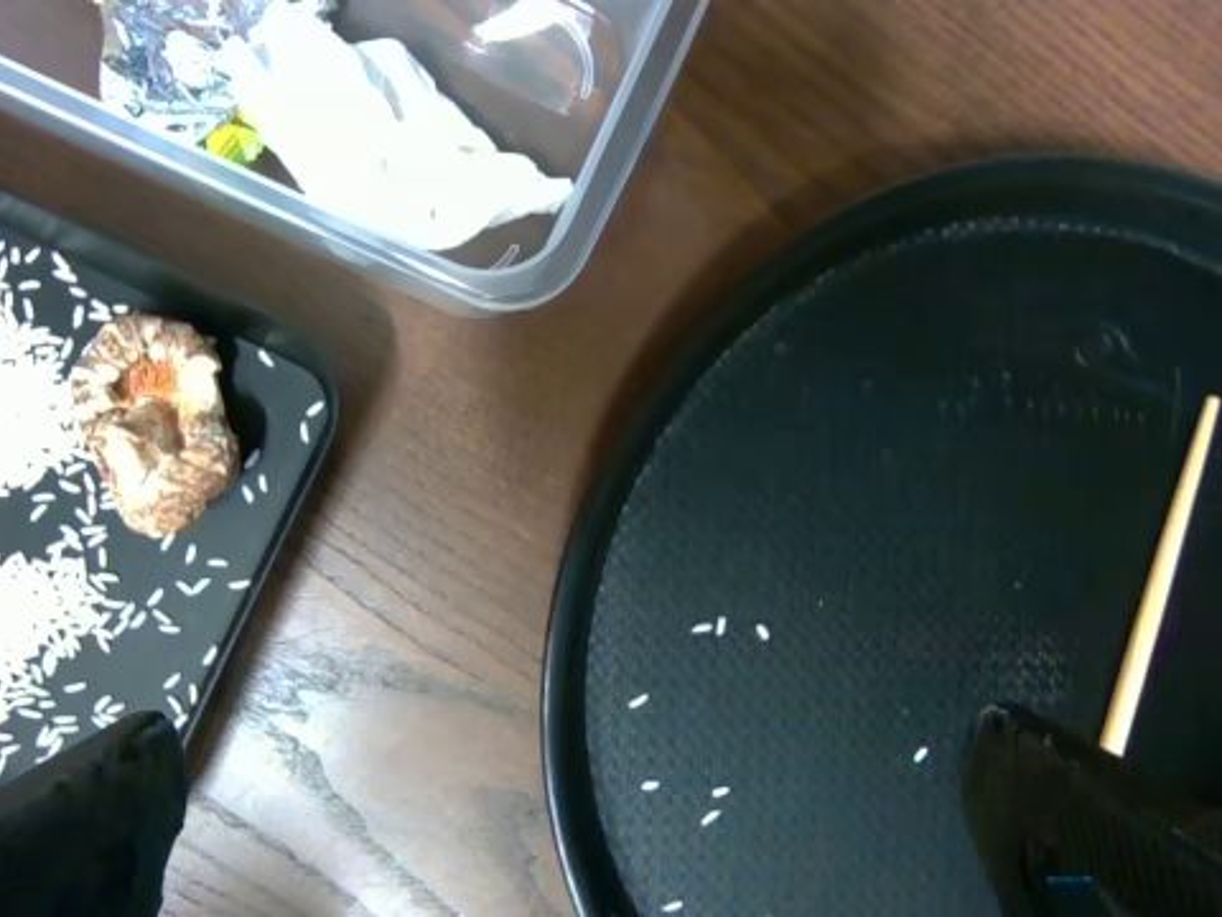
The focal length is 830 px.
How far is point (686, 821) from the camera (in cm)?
27.7
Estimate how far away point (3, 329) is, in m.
0.253
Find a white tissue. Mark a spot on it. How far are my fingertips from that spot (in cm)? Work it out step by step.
Where the fingertips would meet: at (569, 752), depth ≈ 9.5 cm
White tissue: at (393, 161), depth ≈ 24.4 cm
Forward = object depth - fingertip depth = 24.4 - 9.5 = 14.9 cm
Right of the fingertips ≈ -5.4 cm
Down from the fingertips ≈ -12.2 cm
Distance = √(forward² + right² + down²) = √(14.9² + (-5.4)² + (-12.2)²) = 20.0 cm
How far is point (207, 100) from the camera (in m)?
0.244
